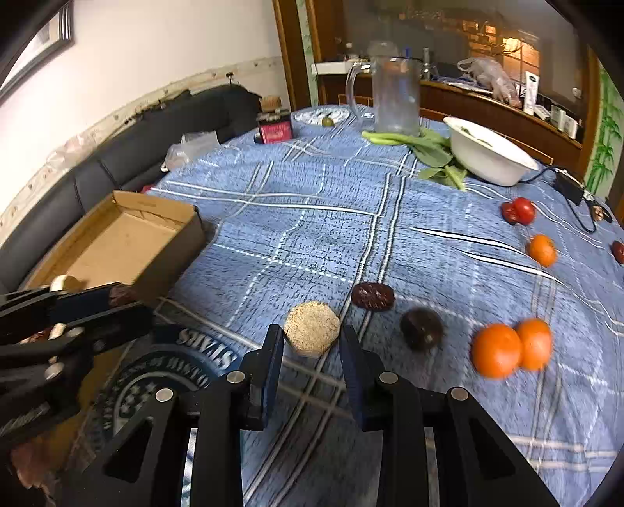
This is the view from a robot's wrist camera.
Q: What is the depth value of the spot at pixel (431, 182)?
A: 21.7 centimeters
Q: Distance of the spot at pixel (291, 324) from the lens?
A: 11.6 centimeters
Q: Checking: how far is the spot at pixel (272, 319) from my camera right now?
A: 15.4 centimeters
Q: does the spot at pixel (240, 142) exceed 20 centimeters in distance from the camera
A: Yes
